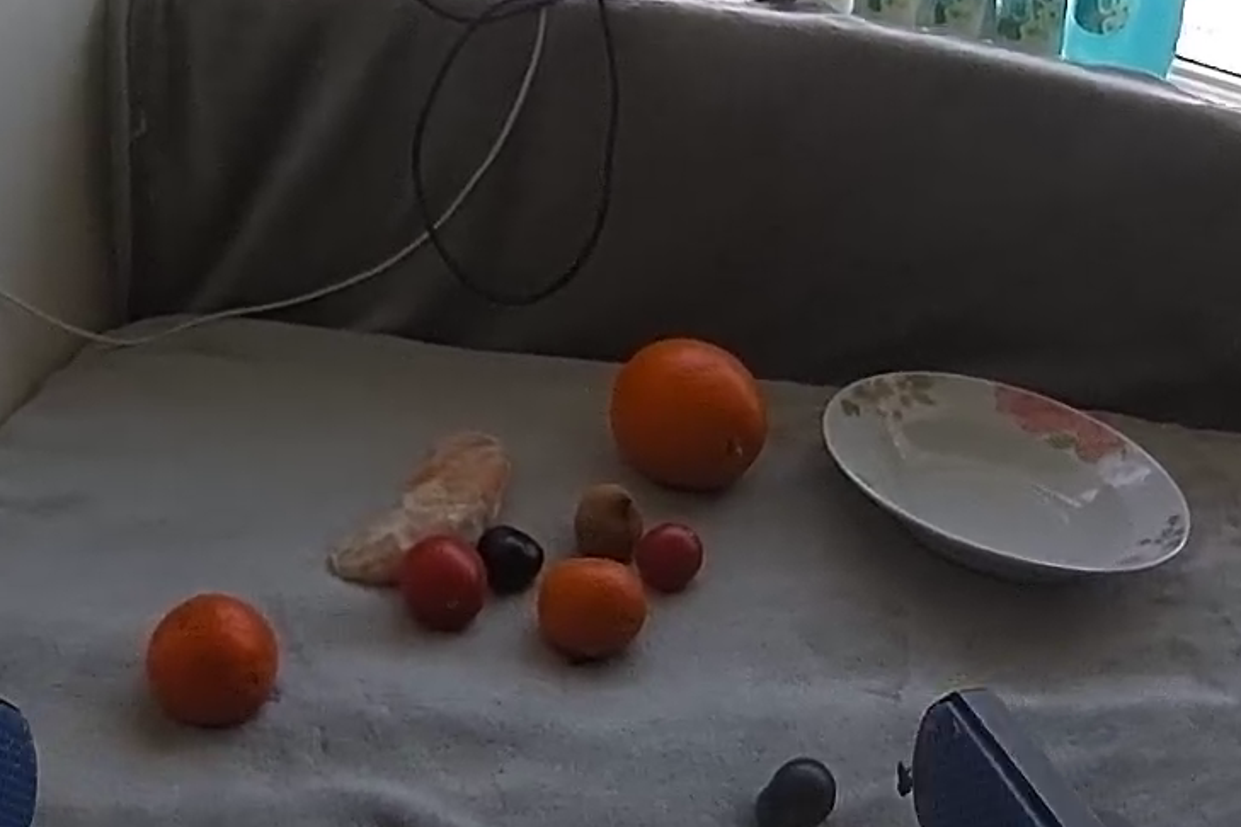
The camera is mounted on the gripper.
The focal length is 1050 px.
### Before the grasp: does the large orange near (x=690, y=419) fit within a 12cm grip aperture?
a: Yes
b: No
a

